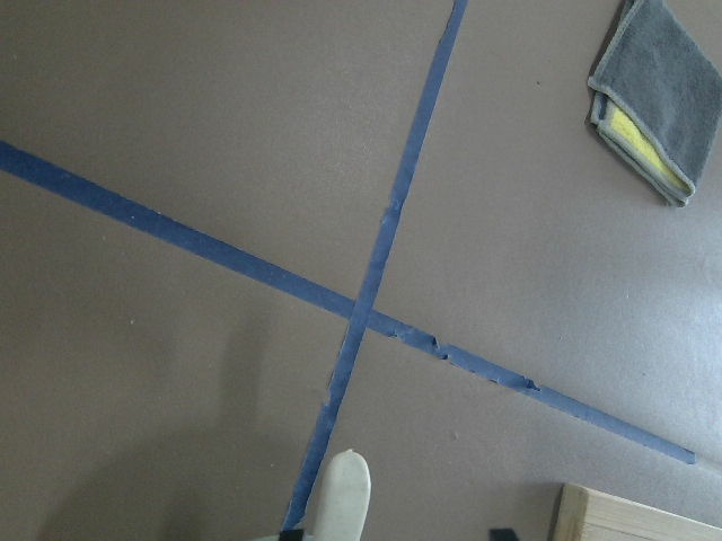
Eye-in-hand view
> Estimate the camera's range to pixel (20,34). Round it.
That's 8 in.
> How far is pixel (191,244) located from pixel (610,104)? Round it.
Somewhere around 12 in.
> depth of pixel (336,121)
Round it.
I'd estimate 10 in.
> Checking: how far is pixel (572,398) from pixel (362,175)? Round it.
Somewhere around 8 in.
